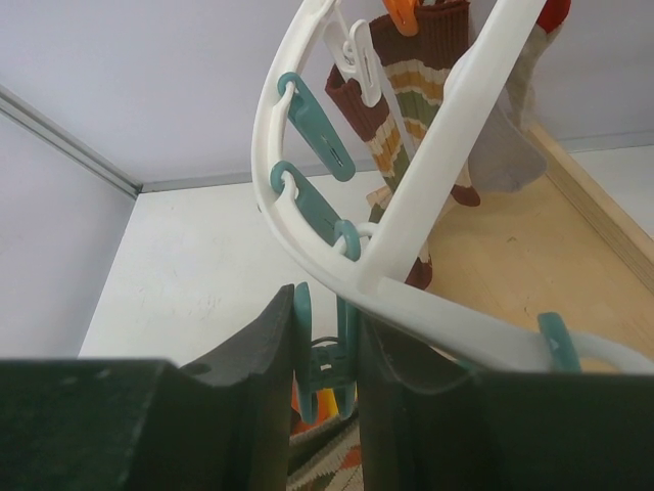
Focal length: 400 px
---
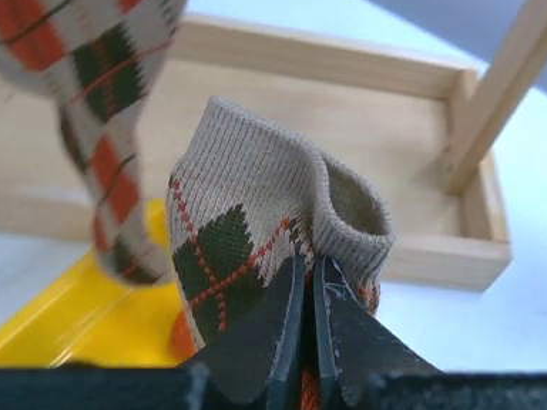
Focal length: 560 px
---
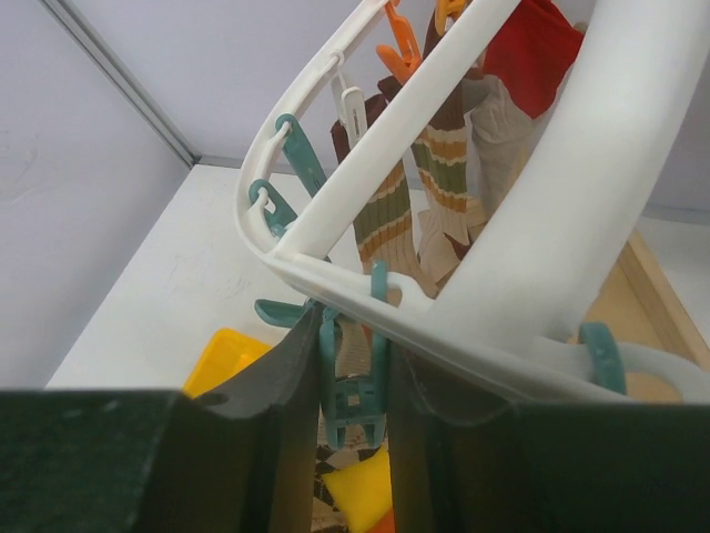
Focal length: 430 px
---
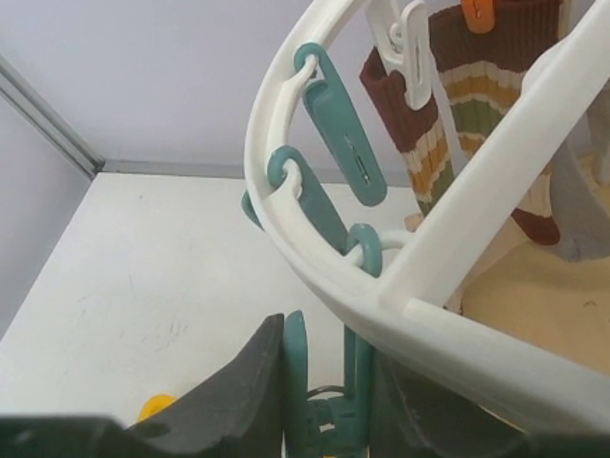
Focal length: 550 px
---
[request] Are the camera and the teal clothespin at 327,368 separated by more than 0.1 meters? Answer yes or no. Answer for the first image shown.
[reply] yes
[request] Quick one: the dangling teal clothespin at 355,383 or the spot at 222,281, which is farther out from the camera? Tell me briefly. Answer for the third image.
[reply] Farther: the spot at 222,281
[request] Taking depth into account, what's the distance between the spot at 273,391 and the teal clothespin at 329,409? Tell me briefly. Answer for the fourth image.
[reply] Best guess: 0.032 meters.
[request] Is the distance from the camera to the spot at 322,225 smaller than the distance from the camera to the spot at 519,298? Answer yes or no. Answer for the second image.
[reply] yes
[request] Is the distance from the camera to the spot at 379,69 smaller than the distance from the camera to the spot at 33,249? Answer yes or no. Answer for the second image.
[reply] no
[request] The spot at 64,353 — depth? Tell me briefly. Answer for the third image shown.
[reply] About 0.778 meters.
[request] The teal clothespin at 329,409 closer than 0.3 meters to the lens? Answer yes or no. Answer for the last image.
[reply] yes
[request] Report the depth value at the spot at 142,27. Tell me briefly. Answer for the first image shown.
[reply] About 0.506 meters from the camera.
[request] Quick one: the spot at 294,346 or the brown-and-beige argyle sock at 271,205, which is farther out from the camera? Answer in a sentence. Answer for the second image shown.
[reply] The brown-and-beige argyle sock at 271,205 is more distant.
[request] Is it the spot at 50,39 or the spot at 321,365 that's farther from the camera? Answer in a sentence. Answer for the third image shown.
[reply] The spot at 50,39 is further.
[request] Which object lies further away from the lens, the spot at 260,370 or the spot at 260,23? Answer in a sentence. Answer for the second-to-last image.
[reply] That would be the spot at 260,23.
